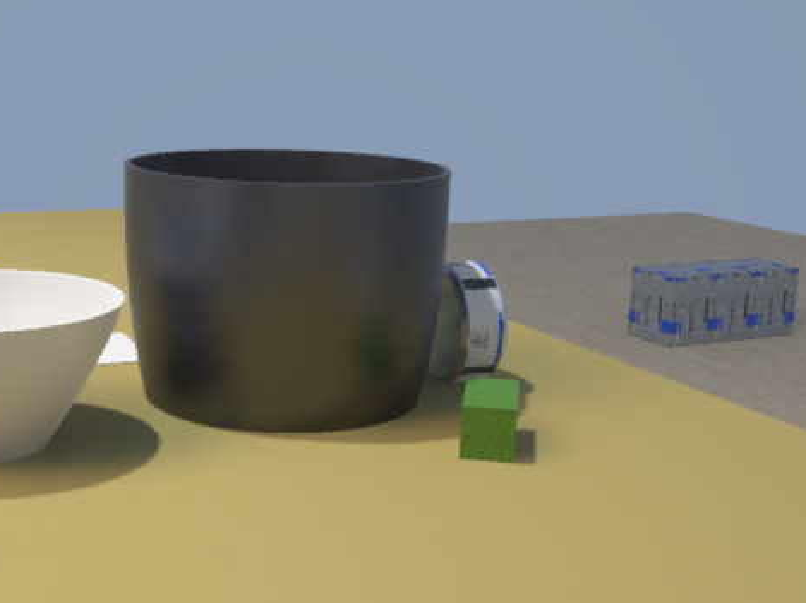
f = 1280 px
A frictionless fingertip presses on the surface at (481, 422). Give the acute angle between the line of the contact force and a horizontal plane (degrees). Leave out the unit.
0
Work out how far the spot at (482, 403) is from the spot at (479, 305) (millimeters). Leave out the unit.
134
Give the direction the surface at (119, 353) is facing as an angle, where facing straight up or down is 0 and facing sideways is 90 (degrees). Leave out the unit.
1
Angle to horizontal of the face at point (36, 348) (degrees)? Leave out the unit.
70
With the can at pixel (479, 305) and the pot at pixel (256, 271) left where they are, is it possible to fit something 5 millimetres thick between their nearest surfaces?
yes
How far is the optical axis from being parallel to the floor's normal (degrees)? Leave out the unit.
78
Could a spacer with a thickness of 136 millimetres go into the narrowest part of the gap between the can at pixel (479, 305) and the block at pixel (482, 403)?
no
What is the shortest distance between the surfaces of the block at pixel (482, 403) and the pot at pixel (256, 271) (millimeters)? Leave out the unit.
35
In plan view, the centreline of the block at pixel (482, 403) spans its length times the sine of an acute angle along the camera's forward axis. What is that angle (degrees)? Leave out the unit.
84
